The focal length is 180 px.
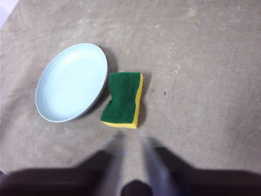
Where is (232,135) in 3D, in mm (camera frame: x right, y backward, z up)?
(141, -265, -54)

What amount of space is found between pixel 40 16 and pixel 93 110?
0.473m

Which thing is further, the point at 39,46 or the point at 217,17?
the point at 39,46

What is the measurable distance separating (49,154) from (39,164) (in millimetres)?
30

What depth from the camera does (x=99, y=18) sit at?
0.505 metres

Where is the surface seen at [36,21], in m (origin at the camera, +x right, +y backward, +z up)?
(-0.341, -0.648, 0.268)

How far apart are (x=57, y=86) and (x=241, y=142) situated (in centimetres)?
40.5

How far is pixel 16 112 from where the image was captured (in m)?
0.491

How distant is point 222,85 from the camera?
29.8cm

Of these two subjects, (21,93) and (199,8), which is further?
(21,93)

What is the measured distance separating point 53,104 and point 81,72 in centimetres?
10.2

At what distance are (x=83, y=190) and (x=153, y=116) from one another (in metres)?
0.278

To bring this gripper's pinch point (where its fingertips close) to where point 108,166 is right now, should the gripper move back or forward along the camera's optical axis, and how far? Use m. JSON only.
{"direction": "back", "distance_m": 0.053}

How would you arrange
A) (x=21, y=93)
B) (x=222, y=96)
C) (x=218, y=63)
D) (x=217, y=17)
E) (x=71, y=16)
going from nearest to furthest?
(x=222, y=96), (x=218, y=63), (x=217, y=17), (x=21, y=93), (x=71, y=16)

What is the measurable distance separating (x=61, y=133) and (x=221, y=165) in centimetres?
31.2

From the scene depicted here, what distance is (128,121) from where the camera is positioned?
0.275m

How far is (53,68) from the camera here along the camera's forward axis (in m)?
0.484

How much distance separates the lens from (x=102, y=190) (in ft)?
0.227

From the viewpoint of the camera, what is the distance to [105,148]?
9.6 centimetres

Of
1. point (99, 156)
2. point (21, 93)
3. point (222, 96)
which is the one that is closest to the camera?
point (99, 156)

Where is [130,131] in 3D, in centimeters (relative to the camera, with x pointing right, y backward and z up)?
(-0.6, -33.4, -6.2)

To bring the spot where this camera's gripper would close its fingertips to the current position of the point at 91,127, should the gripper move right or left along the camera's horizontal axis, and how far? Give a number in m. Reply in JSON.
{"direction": "left", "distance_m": 0.085}

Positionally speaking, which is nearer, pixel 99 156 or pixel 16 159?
pixel 99 156

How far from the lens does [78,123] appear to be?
39.3cm

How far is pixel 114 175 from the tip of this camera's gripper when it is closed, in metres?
0.044

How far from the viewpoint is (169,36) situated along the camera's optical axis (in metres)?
0.381

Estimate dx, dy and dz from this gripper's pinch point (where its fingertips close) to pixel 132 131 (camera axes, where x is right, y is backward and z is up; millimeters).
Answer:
(-2, -199, -36)
